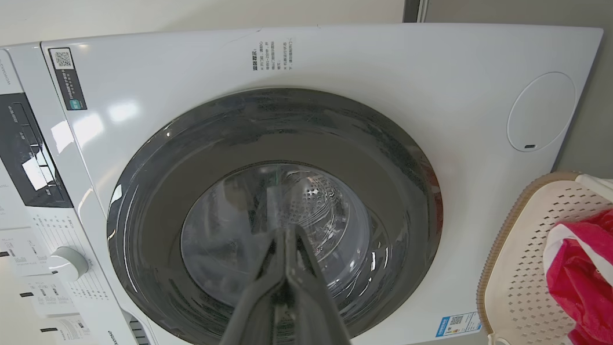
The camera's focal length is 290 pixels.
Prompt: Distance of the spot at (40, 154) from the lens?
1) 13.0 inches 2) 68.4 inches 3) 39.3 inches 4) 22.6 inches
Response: 1

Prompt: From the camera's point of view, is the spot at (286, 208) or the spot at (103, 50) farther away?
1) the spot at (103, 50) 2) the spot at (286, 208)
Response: 2

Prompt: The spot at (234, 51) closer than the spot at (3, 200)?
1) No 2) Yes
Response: 2

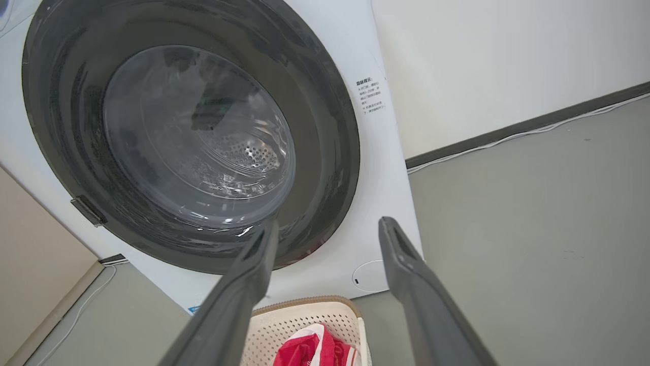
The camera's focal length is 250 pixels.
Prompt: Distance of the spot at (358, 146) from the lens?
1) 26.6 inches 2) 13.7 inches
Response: 2

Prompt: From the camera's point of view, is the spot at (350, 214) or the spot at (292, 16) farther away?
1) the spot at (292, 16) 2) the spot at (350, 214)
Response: 2

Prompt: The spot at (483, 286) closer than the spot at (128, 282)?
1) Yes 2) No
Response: 1

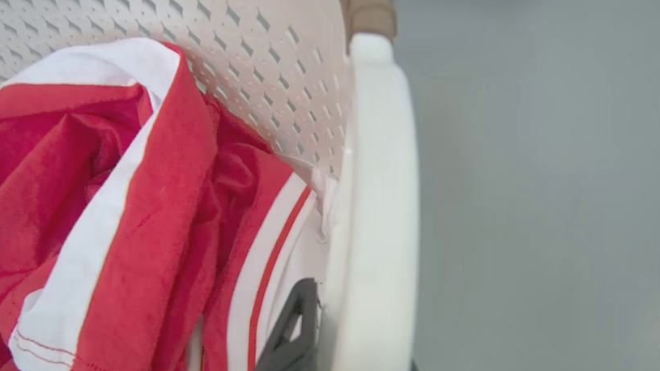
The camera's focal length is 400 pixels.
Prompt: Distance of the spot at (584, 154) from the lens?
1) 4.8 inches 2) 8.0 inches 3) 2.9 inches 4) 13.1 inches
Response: 2

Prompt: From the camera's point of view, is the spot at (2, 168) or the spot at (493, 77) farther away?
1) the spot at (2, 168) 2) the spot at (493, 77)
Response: 2

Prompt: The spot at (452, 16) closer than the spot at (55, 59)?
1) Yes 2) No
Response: 2

